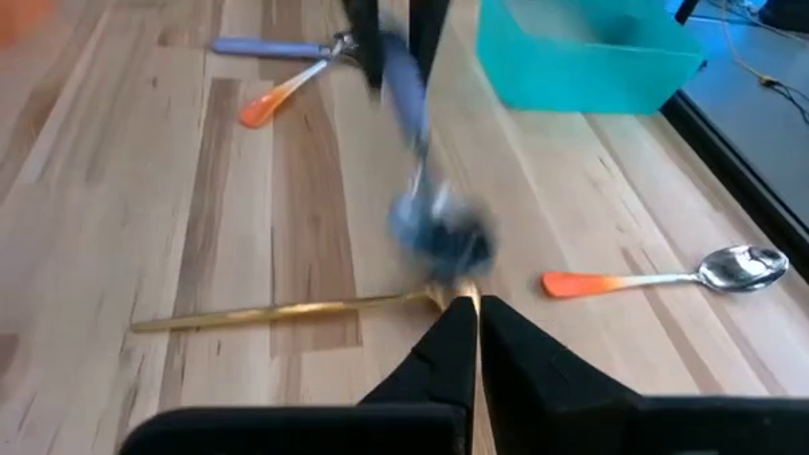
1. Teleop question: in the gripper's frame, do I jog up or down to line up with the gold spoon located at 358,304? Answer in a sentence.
For pointing at the gold spoon located at 358,304, the required vertical shift in gripper coordinates is down.
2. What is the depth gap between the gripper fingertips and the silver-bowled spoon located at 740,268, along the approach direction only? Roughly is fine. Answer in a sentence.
Only counting the approach direction, the silver-bowled spoon located at 740,268 is forward of the fingertip plane by 16 centimetres.
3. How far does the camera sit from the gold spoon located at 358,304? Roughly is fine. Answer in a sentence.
Seen from the camera, the gold spoon located at 358,304 lies at a depth of 23 centimetres.
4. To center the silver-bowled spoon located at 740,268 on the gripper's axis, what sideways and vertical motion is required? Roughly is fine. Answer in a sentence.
The in-plane displacement from the gripper axis to the silver-bowled spoon located at 740,268 amounts to 19 centimetres right and 6 centimetres down.
